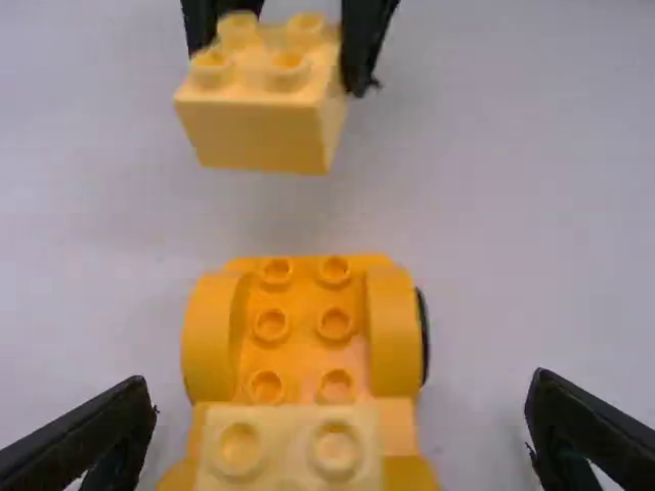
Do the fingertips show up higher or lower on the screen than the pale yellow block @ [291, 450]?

higher

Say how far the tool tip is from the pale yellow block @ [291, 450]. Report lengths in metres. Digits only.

0.027

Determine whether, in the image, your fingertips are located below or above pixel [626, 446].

above

